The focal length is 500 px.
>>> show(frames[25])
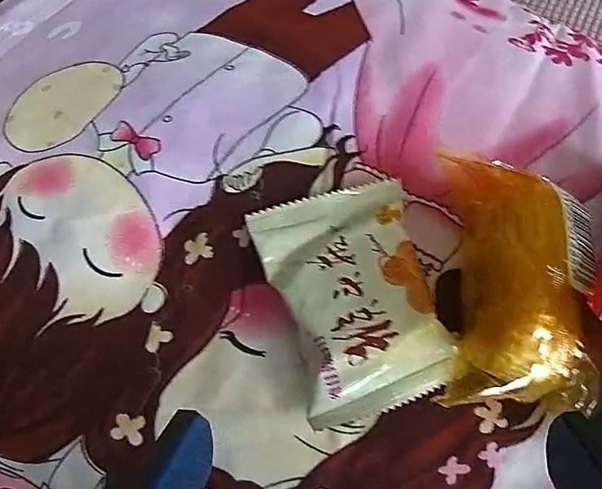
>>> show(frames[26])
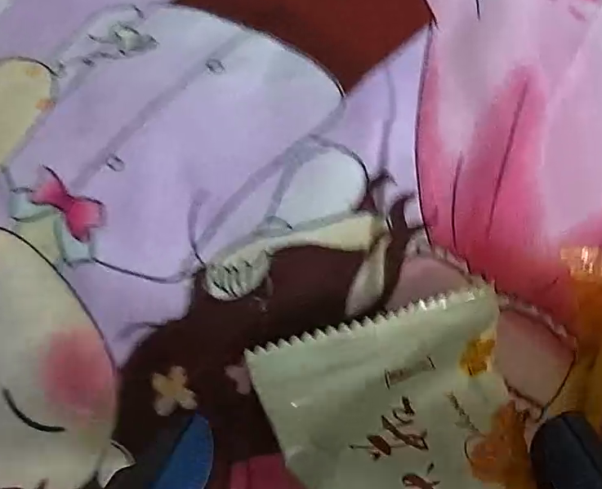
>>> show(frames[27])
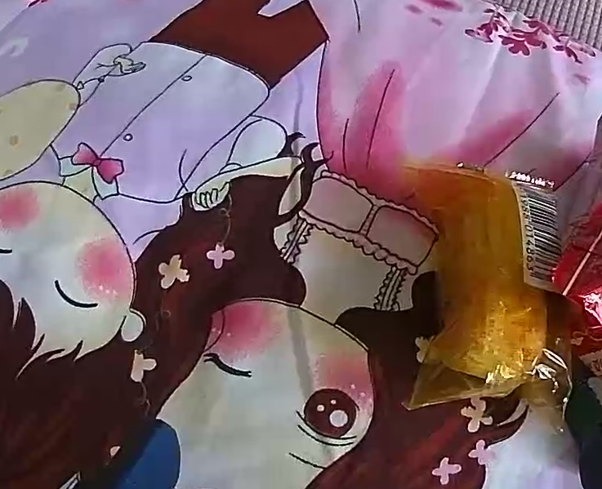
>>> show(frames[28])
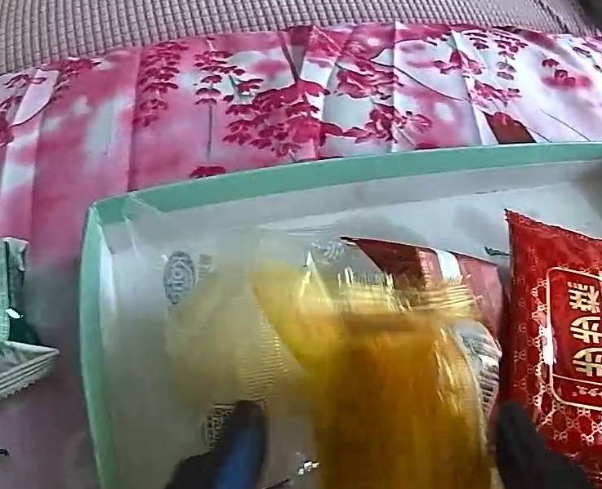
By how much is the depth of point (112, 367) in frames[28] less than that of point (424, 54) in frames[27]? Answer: 3.8 in.
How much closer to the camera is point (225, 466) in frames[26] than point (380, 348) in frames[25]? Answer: 1.9 in.
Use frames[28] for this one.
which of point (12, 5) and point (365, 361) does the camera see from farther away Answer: Point (12, 5).
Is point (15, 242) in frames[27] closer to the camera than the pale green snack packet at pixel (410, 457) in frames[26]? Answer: No.
